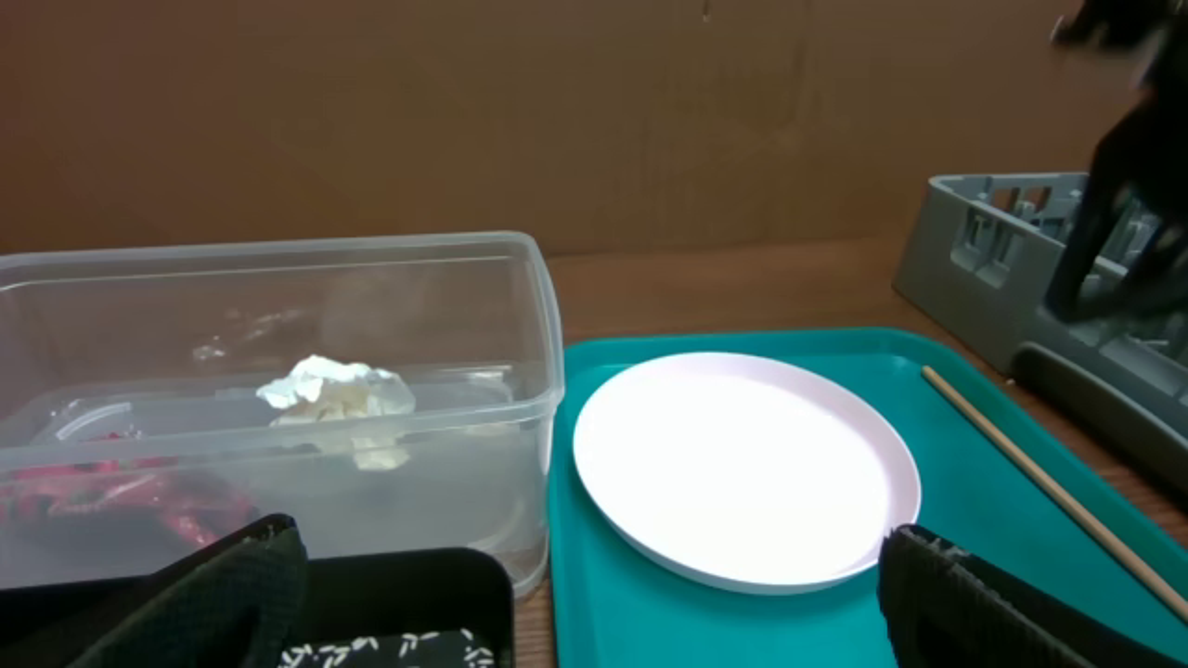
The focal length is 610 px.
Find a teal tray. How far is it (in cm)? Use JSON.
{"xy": [641, 618], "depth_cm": 26.6}
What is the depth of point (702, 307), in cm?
53.0
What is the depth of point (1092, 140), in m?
0.664
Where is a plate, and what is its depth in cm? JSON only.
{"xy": [748, 474], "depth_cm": 33.9}
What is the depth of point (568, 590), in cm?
27.4
